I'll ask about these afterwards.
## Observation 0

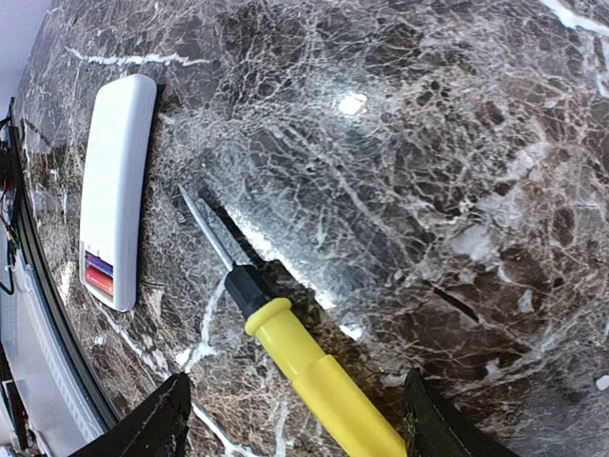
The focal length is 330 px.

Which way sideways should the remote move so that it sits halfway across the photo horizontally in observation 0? right
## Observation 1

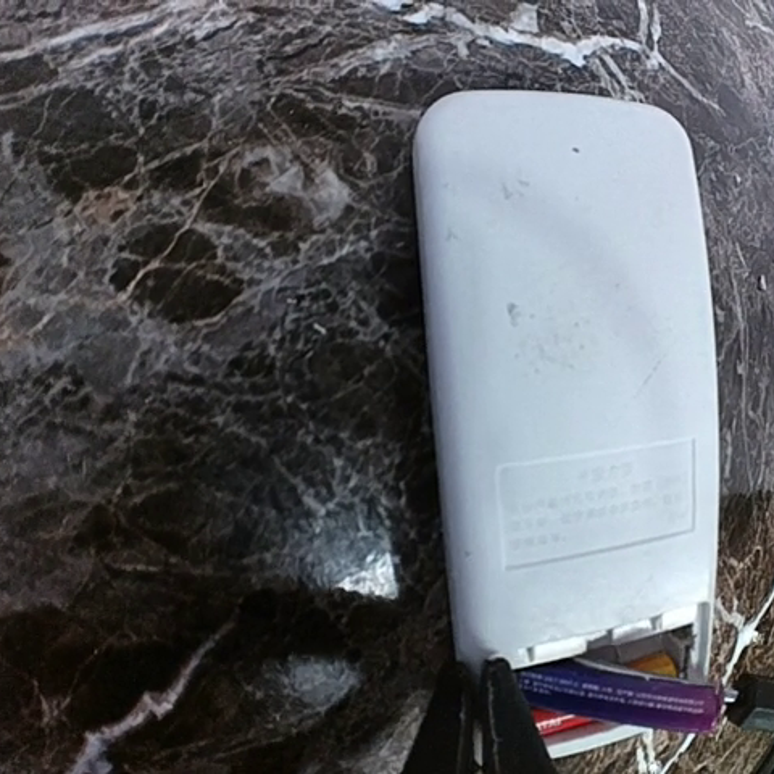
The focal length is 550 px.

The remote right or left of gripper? right
